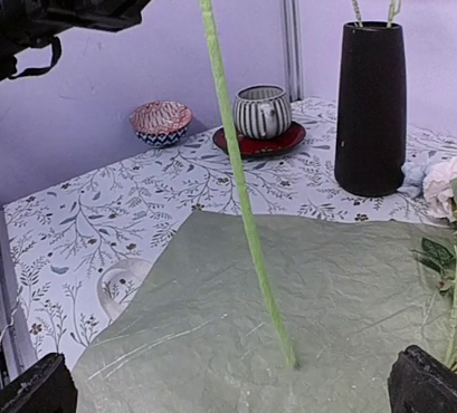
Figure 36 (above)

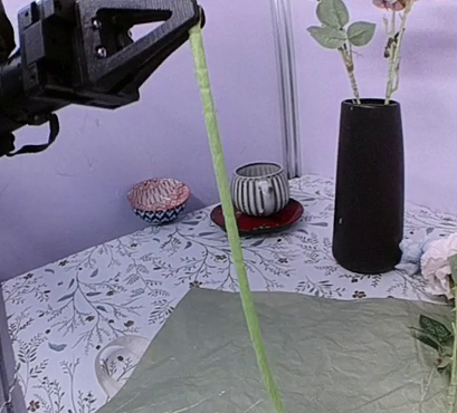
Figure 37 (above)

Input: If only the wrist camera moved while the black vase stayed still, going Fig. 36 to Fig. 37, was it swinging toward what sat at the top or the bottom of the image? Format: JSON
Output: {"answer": "the top"}
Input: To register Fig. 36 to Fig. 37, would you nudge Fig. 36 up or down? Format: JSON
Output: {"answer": "down"}
